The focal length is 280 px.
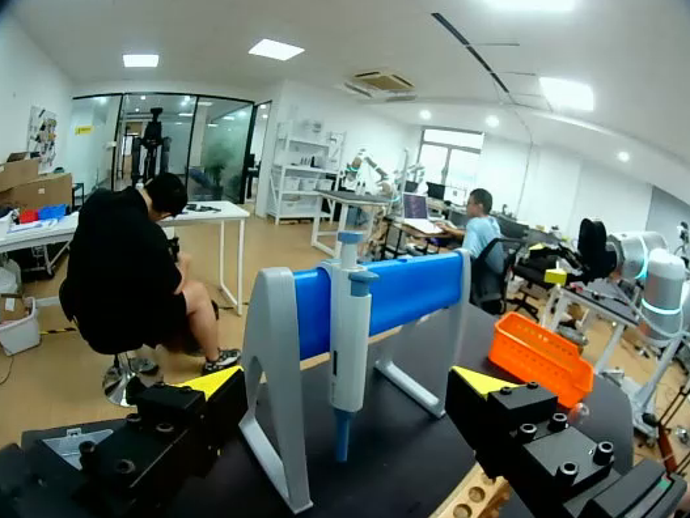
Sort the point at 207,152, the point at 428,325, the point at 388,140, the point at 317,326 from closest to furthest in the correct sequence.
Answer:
the point at 317,326 → the point at 428,325 → the point at 207,152 → the point at 388,140

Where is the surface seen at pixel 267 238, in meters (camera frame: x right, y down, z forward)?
(-1.047, -0.280, 3.679)

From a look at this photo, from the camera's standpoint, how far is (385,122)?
550.2 cm

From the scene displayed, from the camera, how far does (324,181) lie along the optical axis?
4.980m

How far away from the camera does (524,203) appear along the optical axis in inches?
173.30

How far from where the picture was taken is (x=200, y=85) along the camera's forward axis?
4071 millimetres

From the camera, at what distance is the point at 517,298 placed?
110.02 inches

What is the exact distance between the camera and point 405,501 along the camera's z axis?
244mm

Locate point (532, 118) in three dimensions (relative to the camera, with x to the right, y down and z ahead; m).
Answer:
(2.726, -2.099, 3.007)

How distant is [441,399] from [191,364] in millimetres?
1438

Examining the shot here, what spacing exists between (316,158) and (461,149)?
316.0 cm

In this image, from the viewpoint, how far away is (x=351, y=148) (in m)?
5.195

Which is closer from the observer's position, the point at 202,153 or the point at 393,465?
the point at 393,465

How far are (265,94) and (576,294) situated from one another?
563.1 cm

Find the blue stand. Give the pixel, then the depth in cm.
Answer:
(403, 288), 27.6 cm

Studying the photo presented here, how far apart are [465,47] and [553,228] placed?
9.998ft

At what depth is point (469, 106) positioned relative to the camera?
3.557 metres

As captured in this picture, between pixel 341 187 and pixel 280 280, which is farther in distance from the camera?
pixel 341 187
